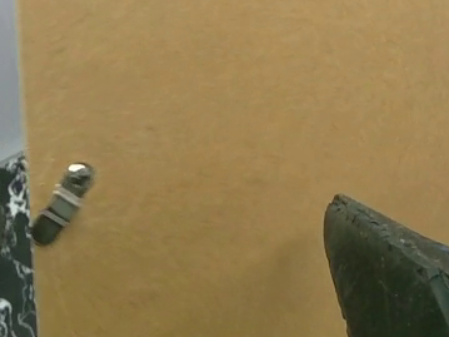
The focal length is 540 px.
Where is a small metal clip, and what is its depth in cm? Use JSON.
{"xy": [56, 214], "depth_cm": 14.2}
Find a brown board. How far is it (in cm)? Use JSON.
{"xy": [303, 36], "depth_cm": 17.2}
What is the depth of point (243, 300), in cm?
16.3
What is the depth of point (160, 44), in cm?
15.2
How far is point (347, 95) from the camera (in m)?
0.180
